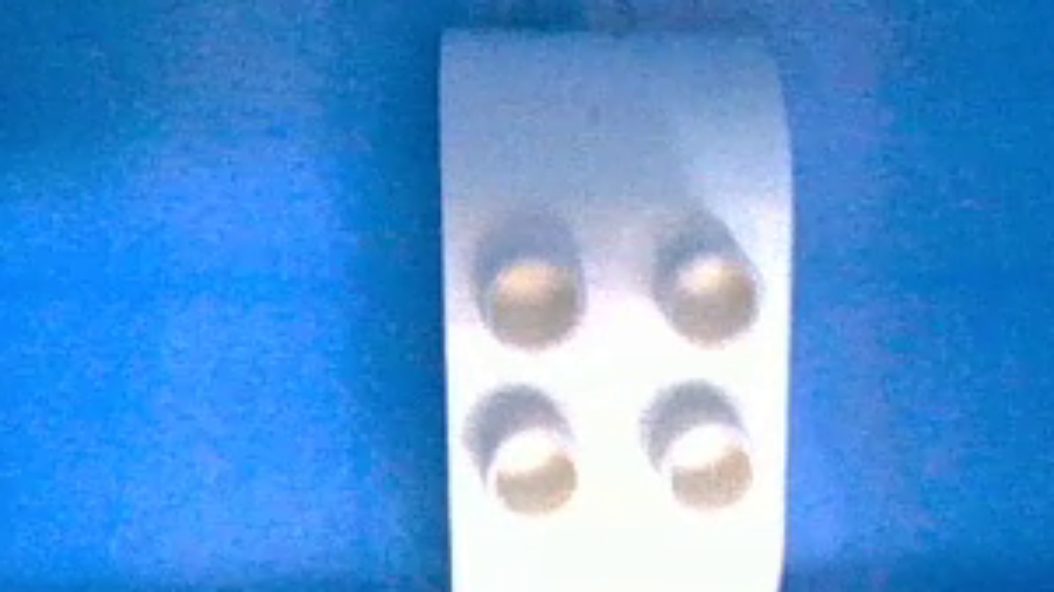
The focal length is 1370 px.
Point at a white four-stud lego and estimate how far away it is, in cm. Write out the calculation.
Location: (611, 334)
Edge pixels: (446, 340), (789, 335)
Size in pixels = √((789 − 446)² + (340 − 335)²) = 343 px
Physical size ≈ 3.1 cm
Distance from the camera = focal length × physical size ÷ size in pixels = 1370 × 3.1 ÷ 343 = 12.4 cm
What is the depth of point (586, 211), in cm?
12.1
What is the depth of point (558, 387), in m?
0.12
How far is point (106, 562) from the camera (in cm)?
14.6
